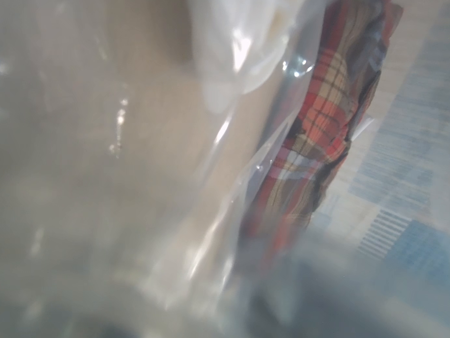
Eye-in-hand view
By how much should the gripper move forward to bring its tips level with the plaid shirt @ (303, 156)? Approximately 12cm.
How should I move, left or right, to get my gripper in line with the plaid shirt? Right.
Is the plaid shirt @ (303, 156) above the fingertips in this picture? Yes.
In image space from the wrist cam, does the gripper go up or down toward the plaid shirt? Up.
